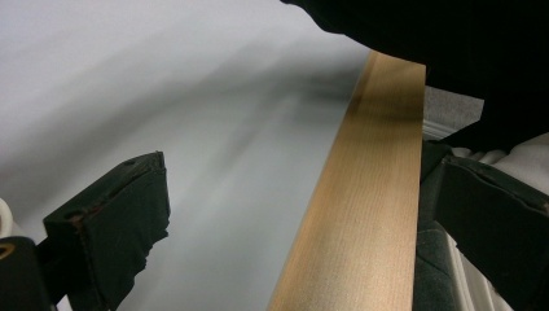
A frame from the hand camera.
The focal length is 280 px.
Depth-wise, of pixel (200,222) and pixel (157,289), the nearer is pixel (157,289).
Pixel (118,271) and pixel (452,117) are 153.1 cm apart.
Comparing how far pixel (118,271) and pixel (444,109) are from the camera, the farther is pixel (444,109).
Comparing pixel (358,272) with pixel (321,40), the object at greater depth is pixel (321,40).
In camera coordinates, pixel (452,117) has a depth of 130.4 cm.
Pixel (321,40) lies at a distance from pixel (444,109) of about 121.3 cm.
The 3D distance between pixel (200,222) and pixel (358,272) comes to 9.7 cm.
